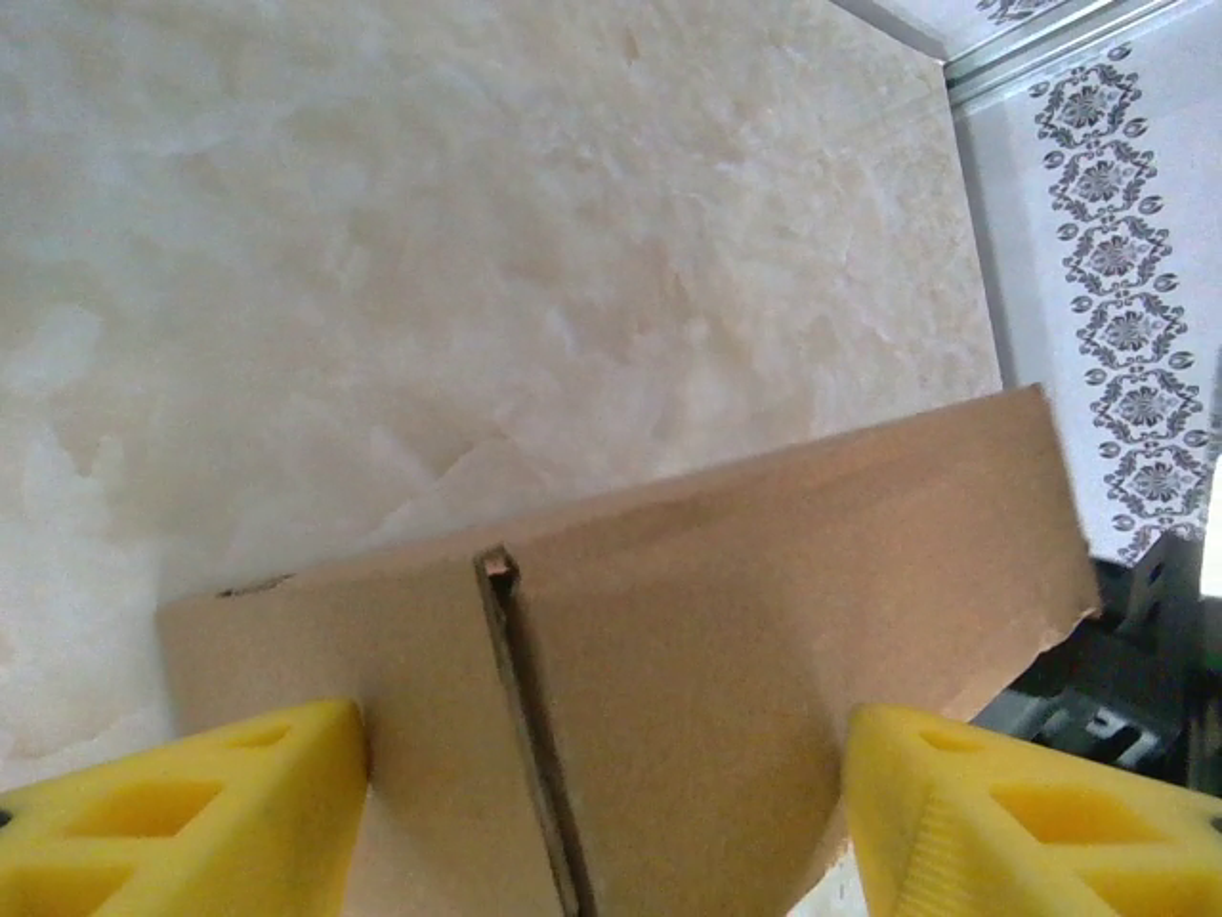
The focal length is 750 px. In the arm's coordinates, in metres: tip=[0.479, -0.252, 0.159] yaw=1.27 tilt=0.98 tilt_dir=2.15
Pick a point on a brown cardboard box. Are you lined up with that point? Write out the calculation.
Brown cardboard box: pixel (646, 721)
Spot straight below the gripper: (604, 739)
Error right in the picture ≈ -0.004 m
Error up in the picture ≈ 0.004 m
Picture right, in the arm's axes = (cos(yaw), sin(yaw)) = (cos(1.27), sin(1.27)) = (0.296, 0.955)
Picture up, in the arm's axes = (-sin(yaw), cos(yaw)) = (-0.955, 0.296)
Move = error right × picture right + error up × picture up = -0.004 × (0.296, 0.955) + 0.004 × (-0.955, 0.296) = (-0.005, -0.003) m
Goal = tip + move = (0.479, -0.252) + (-0.005, -0.003) = (0.474, -0.255) m
Distance to move = √((-0.005)² + (-0.003)²) = 0.006 m
Lined up (within 0.02 m)? 0.006 < 0.02, so yes
